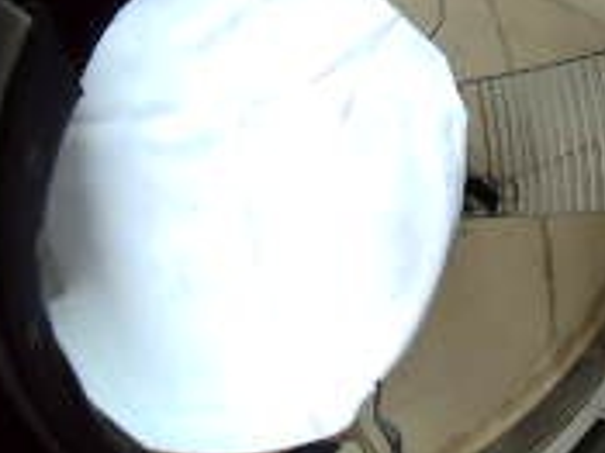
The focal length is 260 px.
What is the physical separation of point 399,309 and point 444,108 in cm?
31.4

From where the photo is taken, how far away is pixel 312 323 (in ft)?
1.092

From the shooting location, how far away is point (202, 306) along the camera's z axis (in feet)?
1.043

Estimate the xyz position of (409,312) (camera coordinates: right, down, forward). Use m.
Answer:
(0.142, 0.129, 0.348)

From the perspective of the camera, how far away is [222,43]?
0.289 m

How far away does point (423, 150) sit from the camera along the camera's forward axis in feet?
1.097

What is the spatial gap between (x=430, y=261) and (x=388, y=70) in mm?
289

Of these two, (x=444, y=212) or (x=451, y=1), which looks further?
(x=451, y=1)

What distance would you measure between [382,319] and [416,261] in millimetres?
95

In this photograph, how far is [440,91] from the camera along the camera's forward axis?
33.1cm

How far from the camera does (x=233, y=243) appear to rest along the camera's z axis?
31.6 centimetres

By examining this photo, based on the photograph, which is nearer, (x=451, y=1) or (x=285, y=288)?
(x=285, y=288)

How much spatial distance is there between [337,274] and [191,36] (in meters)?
0.356

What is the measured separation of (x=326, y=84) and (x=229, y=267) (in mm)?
254

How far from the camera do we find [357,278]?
337 mm

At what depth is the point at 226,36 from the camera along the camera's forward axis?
288mm

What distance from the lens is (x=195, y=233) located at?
31.1cm

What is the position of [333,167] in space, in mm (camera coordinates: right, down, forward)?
(37, -72, 320)

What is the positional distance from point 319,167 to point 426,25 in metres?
1.652

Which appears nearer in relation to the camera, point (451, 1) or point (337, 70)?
point (337, 70)

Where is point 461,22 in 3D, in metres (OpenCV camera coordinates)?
(1.032, -1.447, 1.229)
